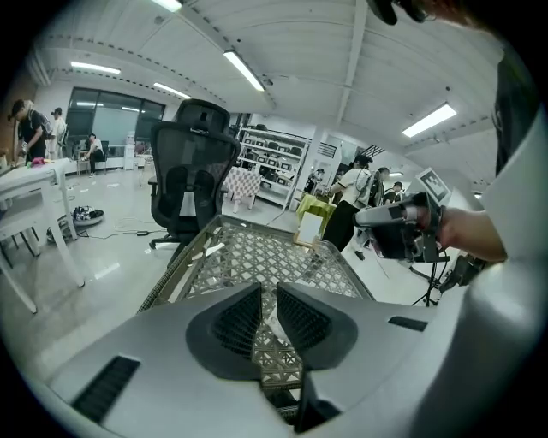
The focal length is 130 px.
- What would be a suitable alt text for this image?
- A wide-angle view from a gripper over a lattice-patterned container in a busy indoor workspace.
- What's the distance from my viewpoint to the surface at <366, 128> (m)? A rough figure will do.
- roughly 2.6 metres
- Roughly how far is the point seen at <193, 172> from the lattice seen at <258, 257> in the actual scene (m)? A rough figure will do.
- roughly 0.7 metres
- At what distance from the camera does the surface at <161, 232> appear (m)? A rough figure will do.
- roughly 1.2 metres
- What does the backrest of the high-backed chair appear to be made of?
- Dark mesh fabric in a frame.
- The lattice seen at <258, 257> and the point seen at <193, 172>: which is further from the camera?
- the point seen at <193, 172>
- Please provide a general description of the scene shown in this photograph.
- The photograph shows a bright indoor workspace with a glossy pale floor and strip lighting on the ceiling, seen through a wide-angle lens with a gripper in the foreground. Several people are present in the background, along with a white table, shelving and a dark high-backed chair. A hand on the right holds a dark device near a lattice-patterned container in the centre.
